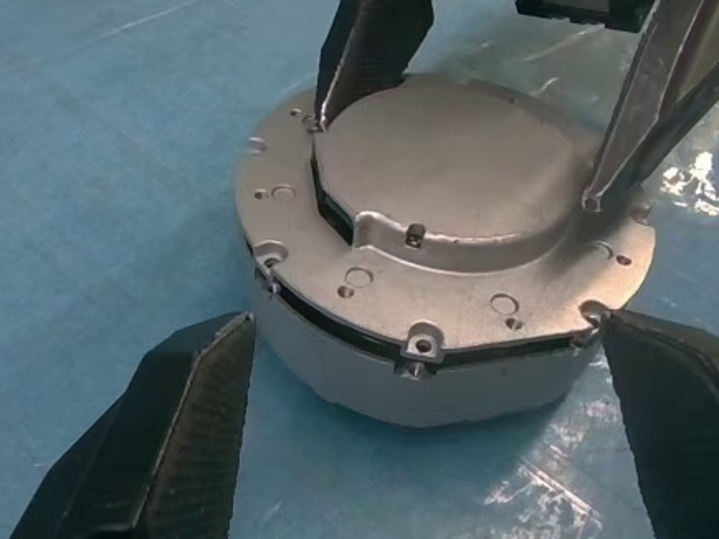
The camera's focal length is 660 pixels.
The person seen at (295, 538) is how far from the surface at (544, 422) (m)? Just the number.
not in the image
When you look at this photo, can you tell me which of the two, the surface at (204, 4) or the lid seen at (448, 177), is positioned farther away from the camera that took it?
surface at (204, 4)
